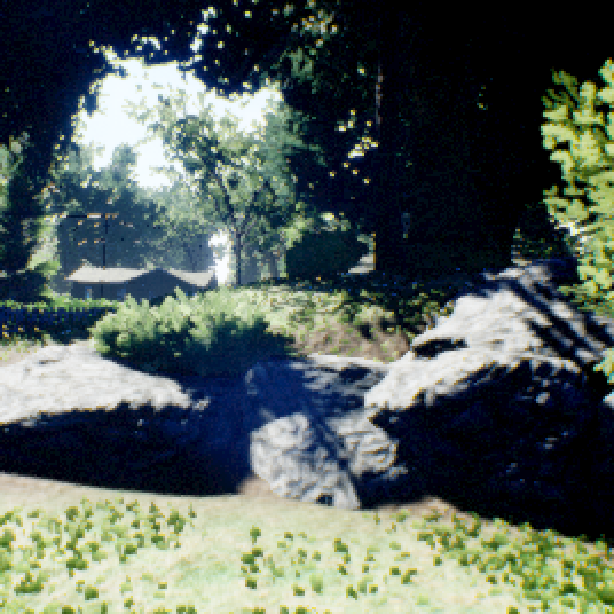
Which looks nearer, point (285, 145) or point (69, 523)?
point (69, 523)

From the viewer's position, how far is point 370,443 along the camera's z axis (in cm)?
903

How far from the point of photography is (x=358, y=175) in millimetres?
38570

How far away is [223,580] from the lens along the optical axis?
5858 millimetres

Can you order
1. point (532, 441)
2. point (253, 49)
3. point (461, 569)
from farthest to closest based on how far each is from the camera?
1. point (253, 49)
2. point (532, 441)
3. point (461, 569)

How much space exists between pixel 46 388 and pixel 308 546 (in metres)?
4.32

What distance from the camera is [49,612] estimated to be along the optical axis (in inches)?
190

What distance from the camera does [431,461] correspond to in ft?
29.5

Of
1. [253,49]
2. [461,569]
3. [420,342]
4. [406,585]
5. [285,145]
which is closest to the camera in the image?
[406,585]

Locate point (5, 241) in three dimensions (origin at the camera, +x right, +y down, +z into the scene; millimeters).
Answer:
(-29588, -6383, 67656)

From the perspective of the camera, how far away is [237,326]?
1001 centimetres

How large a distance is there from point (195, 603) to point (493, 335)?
230 inches

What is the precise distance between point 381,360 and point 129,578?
20.2ft

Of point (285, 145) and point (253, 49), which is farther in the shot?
point (285, 145)

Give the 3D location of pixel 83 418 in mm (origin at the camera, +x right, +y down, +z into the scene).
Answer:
(-2728, 1340, 8633)

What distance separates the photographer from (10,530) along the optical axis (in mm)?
6325

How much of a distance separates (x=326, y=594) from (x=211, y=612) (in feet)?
3.26

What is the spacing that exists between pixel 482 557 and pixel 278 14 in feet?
63.8

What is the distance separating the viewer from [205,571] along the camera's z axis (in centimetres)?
600

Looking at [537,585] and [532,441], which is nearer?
[537,585]

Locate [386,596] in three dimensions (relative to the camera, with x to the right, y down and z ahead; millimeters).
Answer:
(534, 2148, 5812)

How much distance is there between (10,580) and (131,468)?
3136 millimetres

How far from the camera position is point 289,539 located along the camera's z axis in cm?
704
